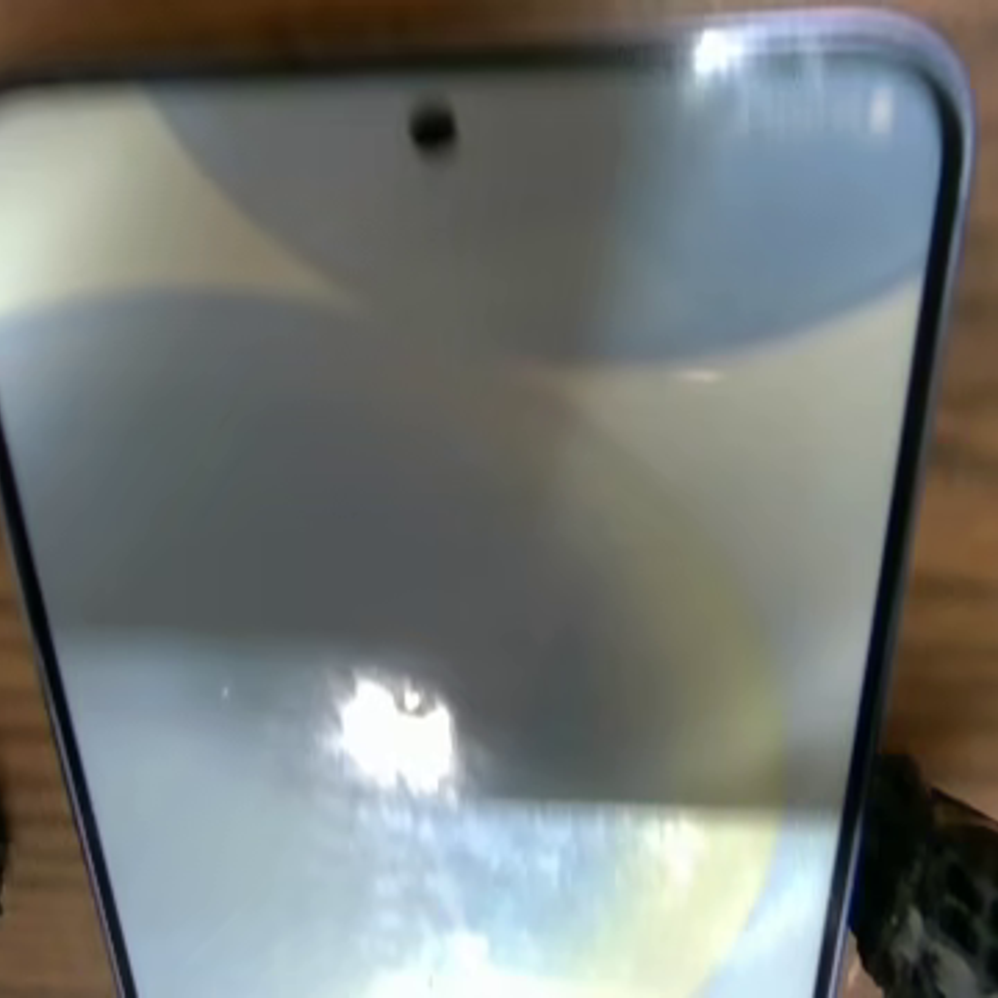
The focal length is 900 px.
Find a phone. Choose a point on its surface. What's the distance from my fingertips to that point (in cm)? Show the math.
Where the fingertips would meet: pixel (431, 820), depth ≈ 9.5 cm
Phone: pixel (453, 328), depth ≈ 7.2 cm
Ahead = object depth - fingertip depth = 7.2 - 9.5 = -2.3 cm
Right of the fingertips ≈ 0.2 cm
Down from the fingertips ≈ -4.7 cm
Straight-line distance = √(ahead² + right² + down²) = √((-2.3)² + 0.2² + (-4.7)²) = 5.2 cm
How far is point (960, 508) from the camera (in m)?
0.083
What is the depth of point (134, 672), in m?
0.085
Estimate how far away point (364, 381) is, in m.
0.074
